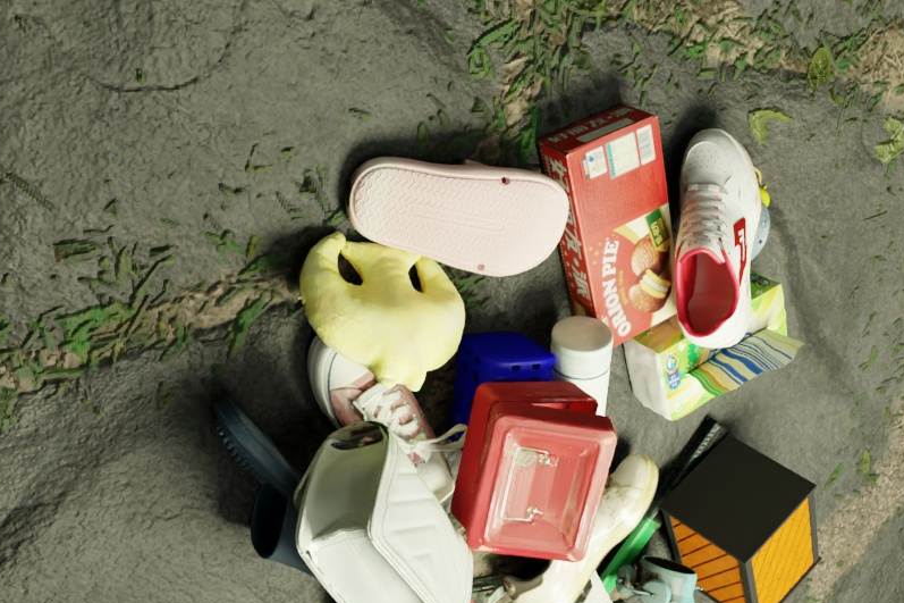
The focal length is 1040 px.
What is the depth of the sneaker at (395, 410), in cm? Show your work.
Edges: (307, 359), (458, 468)
Physical span across the line of sight ≈ 18.5 cm
Span in the image = √((458 - 307)² + (468 - 359)²) = 186 px
Distance from the camera = focal length · physical span / span in the image = 1040 · 18.5 / 186 = 103.4 cm
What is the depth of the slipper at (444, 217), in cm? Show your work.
Edges: (348, 198), (565, 229)
Physical span across the line of sight ≈ 20.8 cm
Span in the image = √((565 - 348)² + (229 - 198)²) = 219 px
Distance from the camera = focal length · physical span / span in the image = 1040 · 20.8 / 219 = 98.8 cm
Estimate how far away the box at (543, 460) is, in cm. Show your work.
Edges: (540, 381), (541, 559)
Physical span across the line of sight ≈ 17.9 cm
Span in the image = √((541 - 540)² + (559 - 381)²) = 178 px
Distance from the camera = focal length · physical span / span in the image = 1040 · 17.9 / 178 = 104.6 cm
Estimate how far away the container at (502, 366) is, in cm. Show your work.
Edges: (451, 411), (554, 358)
Physical span across the line of sight ≈ 12.2 cm
Span in the image = √((554 - 451)² + (411 - 358)²) = 116 px
Distance from the camera = focal length · physical span / span in the image = 1040 · 12.2 / 116 = 109.4 cm
